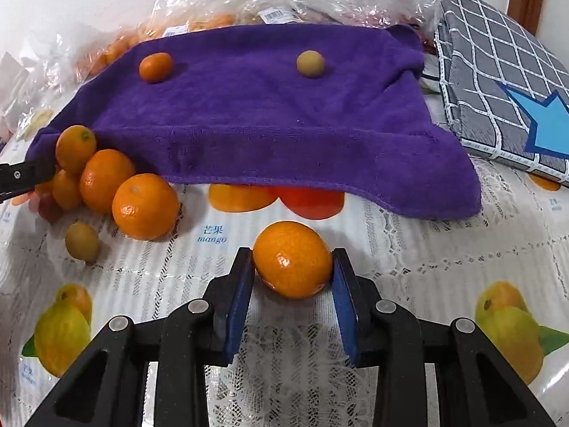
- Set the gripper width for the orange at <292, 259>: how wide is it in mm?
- It measures about 29 millimeters.
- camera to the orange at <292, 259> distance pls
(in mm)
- It's 102 millimeters away.
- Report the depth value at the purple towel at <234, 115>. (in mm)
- I'd estimate 205 millimeters.
